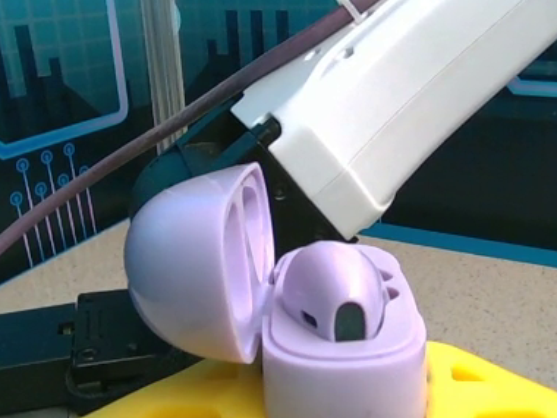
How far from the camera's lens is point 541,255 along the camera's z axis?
28.19 inches

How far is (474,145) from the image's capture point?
734mm

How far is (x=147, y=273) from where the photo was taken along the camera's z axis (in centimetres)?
6.7

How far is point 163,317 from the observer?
6.7cm

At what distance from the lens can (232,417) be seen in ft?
0.226

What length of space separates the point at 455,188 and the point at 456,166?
3.2 centimetres

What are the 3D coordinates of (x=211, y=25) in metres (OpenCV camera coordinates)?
(-0.101, -0.280, 0.870)

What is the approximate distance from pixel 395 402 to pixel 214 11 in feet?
2.839

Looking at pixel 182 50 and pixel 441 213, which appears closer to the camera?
pixel 441 213

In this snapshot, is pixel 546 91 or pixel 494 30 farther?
pixel 546 91

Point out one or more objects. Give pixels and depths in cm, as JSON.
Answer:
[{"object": "lavender charging case", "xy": [346, 390], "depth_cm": 6.1}]

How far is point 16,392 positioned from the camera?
195 millimetres

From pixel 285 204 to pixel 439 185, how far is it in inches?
25.05

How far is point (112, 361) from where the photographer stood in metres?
0.194

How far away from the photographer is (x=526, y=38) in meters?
0.197

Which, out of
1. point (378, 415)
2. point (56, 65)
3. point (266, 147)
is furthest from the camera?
point (56, 65)

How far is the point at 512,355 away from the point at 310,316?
52.3cm

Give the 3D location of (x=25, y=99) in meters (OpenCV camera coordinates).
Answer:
(-0.318, -0.140, 0.747)
